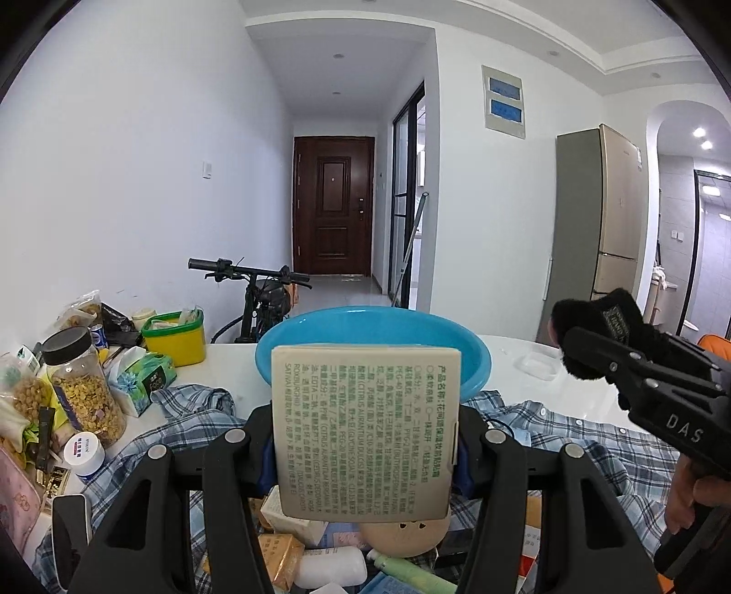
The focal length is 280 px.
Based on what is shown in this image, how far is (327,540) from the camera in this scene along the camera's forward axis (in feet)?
0.618

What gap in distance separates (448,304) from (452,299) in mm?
42

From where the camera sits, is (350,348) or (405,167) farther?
(405,167)

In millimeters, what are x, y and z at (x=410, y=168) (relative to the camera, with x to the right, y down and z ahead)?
(427, -1305, 2374)

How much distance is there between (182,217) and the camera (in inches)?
37.86

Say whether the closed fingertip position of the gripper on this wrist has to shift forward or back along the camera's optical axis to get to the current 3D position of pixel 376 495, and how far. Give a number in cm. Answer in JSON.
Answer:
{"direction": "back", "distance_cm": 5.9}

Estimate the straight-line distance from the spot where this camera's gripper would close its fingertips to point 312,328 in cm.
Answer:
38.4

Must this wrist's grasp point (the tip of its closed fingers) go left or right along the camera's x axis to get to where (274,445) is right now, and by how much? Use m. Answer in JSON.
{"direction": "left", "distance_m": 0.027}

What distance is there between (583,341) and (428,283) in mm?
1688

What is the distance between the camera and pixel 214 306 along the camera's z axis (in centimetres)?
136.1

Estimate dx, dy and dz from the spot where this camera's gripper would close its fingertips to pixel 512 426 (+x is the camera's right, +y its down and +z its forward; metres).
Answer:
(0.215, 0.136, 0.211)

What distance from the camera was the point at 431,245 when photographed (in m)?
1.682

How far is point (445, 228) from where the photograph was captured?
5.215 feet

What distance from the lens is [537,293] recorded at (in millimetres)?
1796

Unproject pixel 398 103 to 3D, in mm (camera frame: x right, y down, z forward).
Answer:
(359, -2207, 2423)

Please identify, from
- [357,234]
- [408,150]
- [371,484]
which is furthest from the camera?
[357,234]

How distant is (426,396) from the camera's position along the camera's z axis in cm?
7.8

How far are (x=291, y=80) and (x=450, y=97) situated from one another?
1831 millimetres

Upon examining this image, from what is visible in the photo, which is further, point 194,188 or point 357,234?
point 357,234

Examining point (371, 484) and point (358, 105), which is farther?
point (358, 105)

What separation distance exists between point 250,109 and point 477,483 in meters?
2.275

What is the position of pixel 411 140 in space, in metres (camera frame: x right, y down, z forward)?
(0.440, -1.585, 2.288)

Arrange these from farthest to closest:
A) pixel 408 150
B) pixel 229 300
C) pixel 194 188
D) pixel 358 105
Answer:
pixel 358 105 → pixel 408 150 → pixel 229 300 → pixel 194 188

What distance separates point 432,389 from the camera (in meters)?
0.078

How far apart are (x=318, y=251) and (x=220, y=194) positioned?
2.892m

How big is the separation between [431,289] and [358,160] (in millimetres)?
2976

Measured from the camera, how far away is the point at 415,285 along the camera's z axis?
2.836 m
